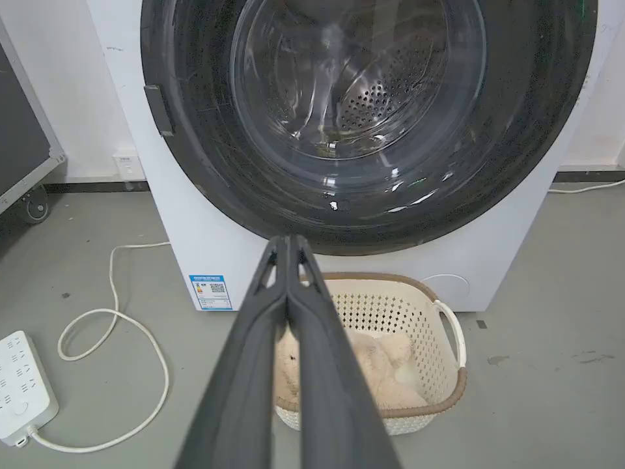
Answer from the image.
A string stretched from the spot at (19,115) to the spot at (493,427) would measure 140.0 cm.
Looking through the camera, the spot at (260,154) is about 45.3 cm away.
The depth gap between the spot at (284,114) and the farther spot at (6,377) is 12.3 cm.
The spot at (19,115) sits 87.3 cm from the camera.
The z-distance from the camera to the spot at (493,427) is 53.2 cm.
The distance from the camera to the spot at (196,126) is 39.6 cm.
Straight-line distance, the spot at (179,369) to the spot at (260,154): 45.3 cm.
